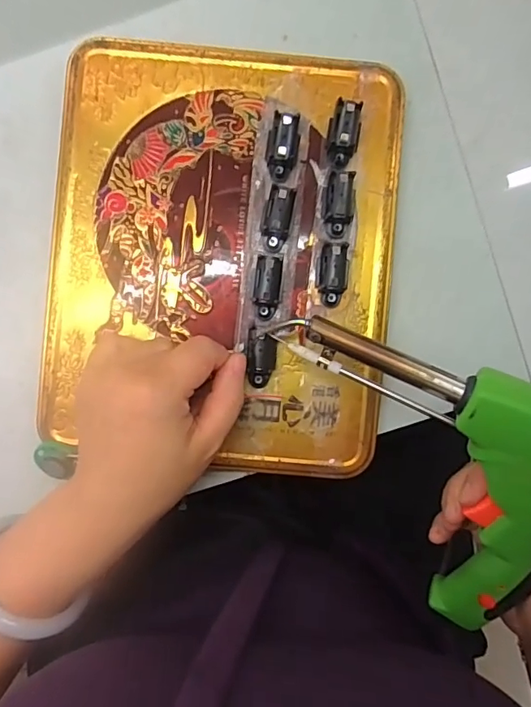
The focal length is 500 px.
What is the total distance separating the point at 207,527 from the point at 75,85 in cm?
27.4

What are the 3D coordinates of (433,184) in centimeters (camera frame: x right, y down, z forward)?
(10.1, -10.2, 30.0)

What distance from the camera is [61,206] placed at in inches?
11.27

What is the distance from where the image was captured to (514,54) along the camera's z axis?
303 mm

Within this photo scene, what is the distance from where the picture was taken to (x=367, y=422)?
0.940ft

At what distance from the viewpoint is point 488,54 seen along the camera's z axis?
304mm

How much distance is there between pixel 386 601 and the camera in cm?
32.7

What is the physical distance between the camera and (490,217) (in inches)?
11.84

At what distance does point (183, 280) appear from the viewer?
28.5cm

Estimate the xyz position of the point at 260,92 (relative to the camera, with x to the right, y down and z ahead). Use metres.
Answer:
(-0.003, -0.149, 0.286)

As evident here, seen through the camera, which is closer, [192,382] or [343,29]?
[192,382]

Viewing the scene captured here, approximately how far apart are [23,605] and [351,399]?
19.4 centimetres

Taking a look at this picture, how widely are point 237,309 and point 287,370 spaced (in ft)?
0.15

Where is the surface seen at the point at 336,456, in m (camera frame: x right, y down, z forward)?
(0.040, 0.059, 0.286)

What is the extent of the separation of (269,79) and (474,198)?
139mm

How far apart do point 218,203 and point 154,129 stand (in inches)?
2.16

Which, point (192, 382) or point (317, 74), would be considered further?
point (317, 74)

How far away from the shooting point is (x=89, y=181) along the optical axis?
284mm

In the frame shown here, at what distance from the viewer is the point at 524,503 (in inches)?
9.06

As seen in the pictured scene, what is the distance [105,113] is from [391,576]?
1.154 feet

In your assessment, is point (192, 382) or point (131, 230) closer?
point (192, 382)
